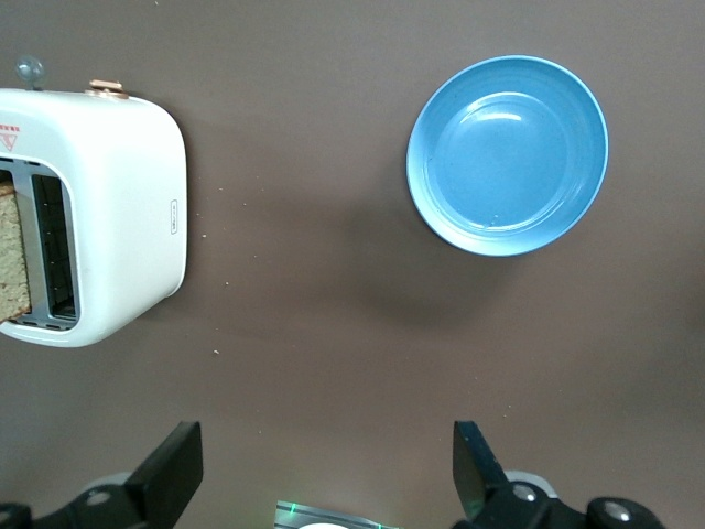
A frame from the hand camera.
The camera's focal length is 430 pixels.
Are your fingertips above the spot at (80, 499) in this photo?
Yes.

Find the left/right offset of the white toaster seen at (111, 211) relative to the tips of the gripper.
19.9 centimeters to the left.

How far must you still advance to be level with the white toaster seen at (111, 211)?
20.6 centimeters along the approach axis.

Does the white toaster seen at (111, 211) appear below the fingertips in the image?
No.

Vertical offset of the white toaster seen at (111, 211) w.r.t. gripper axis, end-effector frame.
You need 9.4 centimeters up.

